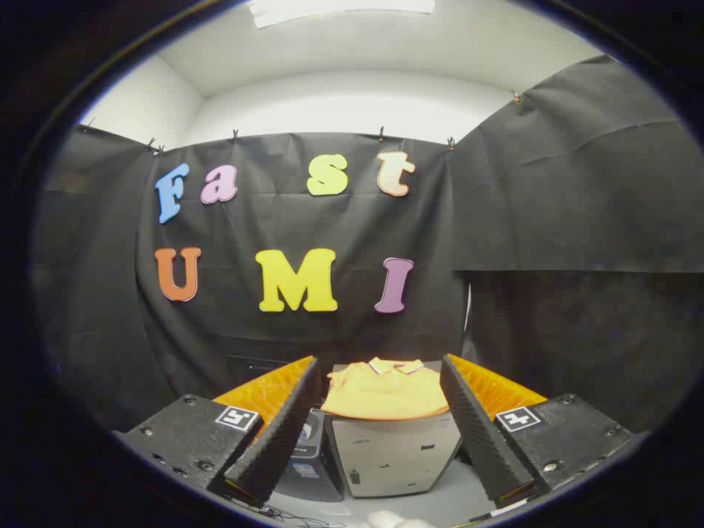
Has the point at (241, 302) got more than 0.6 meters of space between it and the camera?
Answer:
Yes.
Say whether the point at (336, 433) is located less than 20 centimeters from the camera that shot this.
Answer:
No.
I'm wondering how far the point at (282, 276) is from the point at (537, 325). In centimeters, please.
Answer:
104.9 centimeters.
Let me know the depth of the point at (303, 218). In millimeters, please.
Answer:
1054 millimeters.
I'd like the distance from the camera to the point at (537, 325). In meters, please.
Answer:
0.584 meters.
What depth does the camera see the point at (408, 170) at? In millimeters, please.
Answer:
1094 millimeters.
